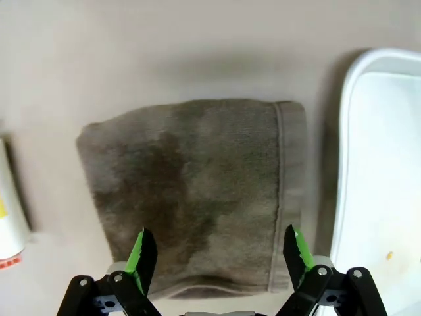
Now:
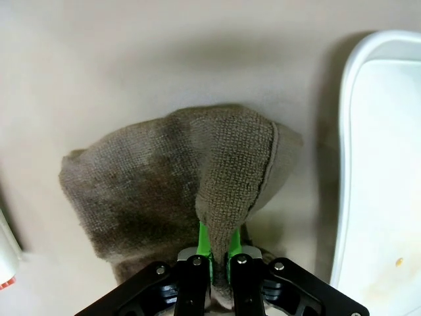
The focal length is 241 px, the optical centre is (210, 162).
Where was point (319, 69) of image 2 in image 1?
[324, 77]
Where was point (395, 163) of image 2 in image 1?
[386, 162]
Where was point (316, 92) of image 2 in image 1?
[320, 96]
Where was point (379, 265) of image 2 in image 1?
[371, 257]
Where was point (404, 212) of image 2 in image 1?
[393, 208]
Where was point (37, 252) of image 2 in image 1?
[45, 231]
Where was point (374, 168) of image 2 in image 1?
[367, 164]
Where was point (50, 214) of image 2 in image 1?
[69, 193]
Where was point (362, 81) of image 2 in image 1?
[359, 90]
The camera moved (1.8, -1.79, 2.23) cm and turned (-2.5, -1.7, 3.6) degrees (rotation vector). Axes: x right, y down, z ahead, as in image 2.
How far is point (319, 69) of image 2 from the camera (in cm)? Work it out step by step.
Match in image 1: (324, 77)
Lens distortion: too large to triangulate
Depth ≈ 12.7 cm
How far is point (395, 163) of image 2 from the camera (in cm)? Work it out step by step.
Match in image 1: (386, 162)
Lens distortion: too large to triangulate
Depth ≈ 13.9 cm
